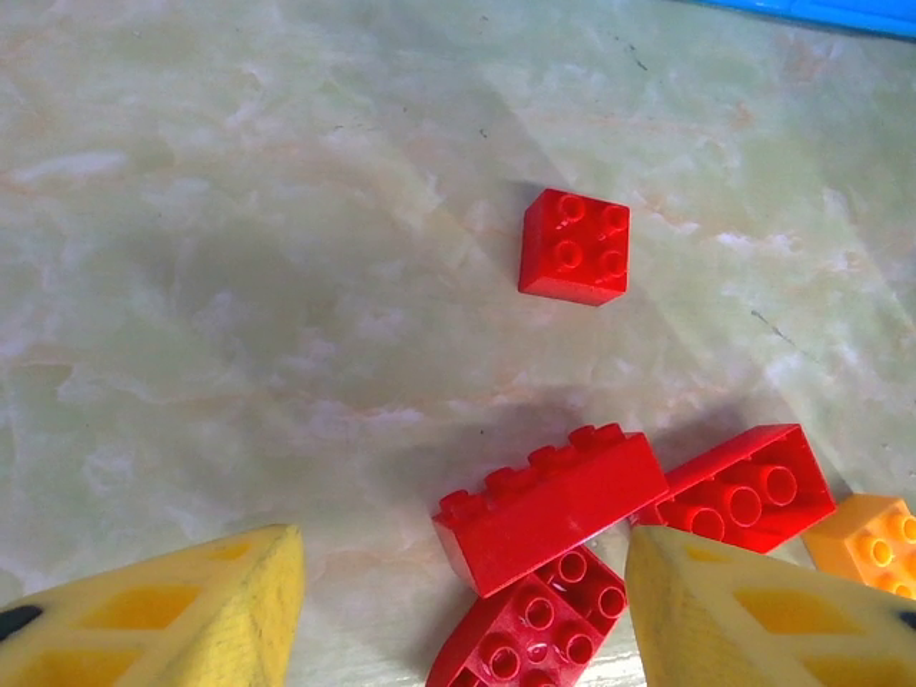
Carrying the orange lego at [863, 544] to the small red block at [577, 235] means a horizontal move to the left in the frame.
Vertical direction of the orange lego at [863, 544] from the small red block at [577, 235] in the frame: down
